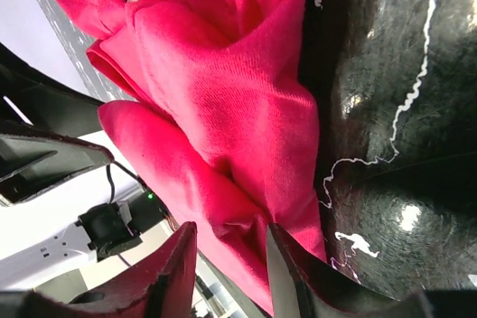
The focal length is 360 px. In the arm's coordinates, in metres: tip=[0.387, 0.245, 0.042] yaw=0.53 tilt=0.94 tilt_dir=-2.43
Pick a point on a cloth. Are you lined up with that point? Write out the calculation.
Cloth: pixel (198, 37)
Spot straight below the gripper: (230, 227)
Gap right in the picture ~ -0.021 m
Gap up in the picture ~ 0.076 m
Picture right, in the arm's axes = (cos(yaw), sin(yaw)) = (cos(0.53), sin(0.53)) = (0.863, 0.506)
Picture up, in the arm's axes = (-sin(yaw), cos(yaw)) = (-0.506, 0.863)
Move = gap right * picture right + gap up * picture up = -0.021 * (0.863, 0.506) + 0.076 * (-0.506, 0.863) = (-0.057, 0.055) m
Target = tip + move = (0.387, 0.245) + (-0.057, 0.055) = (0.330, 0.300) m
Distance to move = sqrt((-0.057)**2 + 0.055**2) = 0.079 m
Lined up (within 0.02 m)? 0.079 >= 0.02, so no
